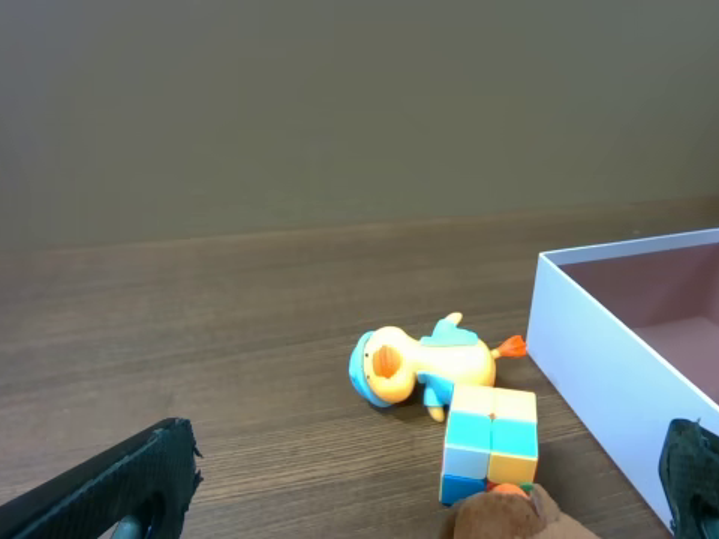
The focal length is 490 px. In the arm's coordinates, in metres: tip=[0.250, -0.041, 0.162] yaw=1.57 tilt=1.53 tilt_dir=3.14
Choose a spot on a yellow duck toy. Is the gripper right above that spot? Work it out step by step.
Yellow duck toy: pixel (445, 360)
Going straight down, the gripper lands: below the image
Error right in the image ≈ 0.014 m
Error up in the image ≈ 0.192 m
Image right, in the arm's axes = (cos(yaw), sin(yaw)) = (cos(1.57), sin(1.57)) = (0.001, 1.000)
Image up, in the arm's axes = (-sin(yaw), cos(yaw)) = (-1.000, 0.001)
Move = error right × image right + error up × image up = 0.014 × (0.001, 1.000) + 0.192 × (-1.000, 0.001) = (-0.192, 0.014) m
Goal = tip + move = (0.250, -0.041) + (-0.192, 0.014) = (0.058, -0.027) m
Length of the move = √((-0.192)² + 0.014²) = 0.193 m
Lined up (within 0.02 m)? 0.193 ≥ 0.02, so no
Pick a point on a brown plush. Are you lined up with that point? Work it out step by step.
Brown plush: pixel (495, 515)
Going straight down, the gripper lands: below the image
Error right in the image ≈ 0.031 m
Error up in the image ≈ 0.065 m
Image right, in the arm's axes = (cos(yaw), sin(yaw)) = (cos(1.57), sin(1.57)) = (0.001, 1.000)
Image up, in the arm's axes = (-sin(yaw), cos(yaw)) = (-1.000, 0.001)
Move = error right × image right + error up × image up = 0.031 × (0.001, 1.000) + 0.065 × (-1.000, 0.001) = (-0.065, 0.031) m
Goal = tip + move = (0.250, -0.041) + (-0.065, 0.031) = (0.185, -0.010) m
Length of the move = √((-0.065)² + 0.031²) = 0.072 m
Lined up (within 0.02 m)? 0.072 ≥ 0.02, so no
